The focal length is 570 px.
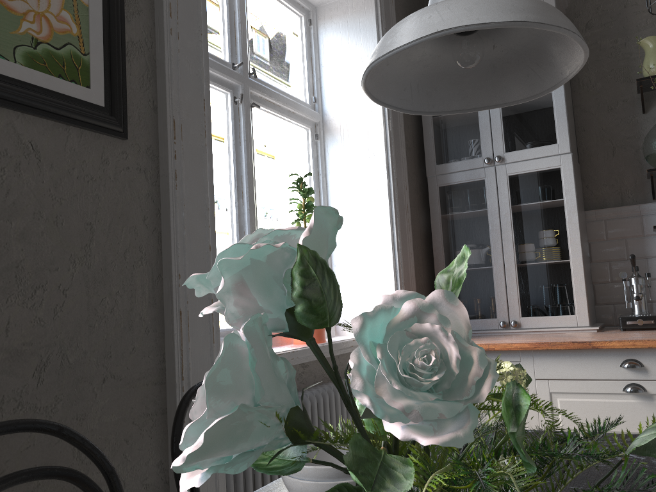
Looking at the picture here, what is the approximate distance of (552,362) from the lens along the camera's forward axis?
2.52m

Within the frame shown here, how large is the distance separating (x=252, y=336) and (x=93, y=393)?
1.19 metres

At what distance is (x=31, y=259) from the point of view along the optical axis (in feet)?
4.00

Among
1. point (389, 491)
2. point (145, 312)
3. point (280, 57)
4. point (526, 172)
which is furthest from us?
point (280, 57)

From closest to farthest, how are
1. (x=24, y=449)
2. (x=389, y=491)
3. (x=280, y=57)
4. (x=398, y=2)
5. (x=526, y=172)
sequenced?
(x=389, y=491) < (x=24, y=449) < (x=526, y=172) < (x=398, y=2) < (x=280, y=57)

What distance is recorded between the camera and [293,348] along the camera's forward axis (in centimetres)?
240

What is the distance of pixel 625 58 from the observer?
3.24 metres

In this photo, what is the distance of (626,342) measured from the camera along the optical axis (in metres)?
2.34

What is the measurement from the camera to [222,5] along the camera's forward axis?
2.58 meters

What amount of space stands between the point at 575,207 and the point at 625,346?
85cm

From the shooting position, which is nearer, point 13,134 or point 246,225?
point 13,134

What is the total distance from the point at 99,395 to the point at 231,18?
186cm

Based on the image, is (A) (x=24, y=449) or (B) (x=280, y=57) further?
(B) (x=280, y=57)

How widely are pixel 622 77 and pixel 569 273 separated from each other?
1.22 meters

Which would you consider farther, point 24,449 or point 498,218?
point 498,218

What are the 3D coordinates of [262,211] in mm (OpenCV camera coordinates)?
(-1362, -531, 8635)

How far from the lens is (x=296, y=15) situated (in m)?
3.16

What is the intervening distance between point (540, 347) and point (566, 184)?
37.2 inches

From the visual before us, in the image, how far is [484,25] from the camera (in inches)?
31.2

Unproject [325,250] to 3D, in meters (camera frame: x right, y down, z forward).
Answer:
(-0.02, 0.00, 0.35)

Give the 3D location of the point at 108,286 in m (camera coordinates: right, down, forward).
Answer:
(-0.60, 0.10, 1.38)

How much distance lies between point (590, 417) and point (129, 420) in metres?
1.91

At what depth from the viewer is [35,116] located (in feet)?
4.13
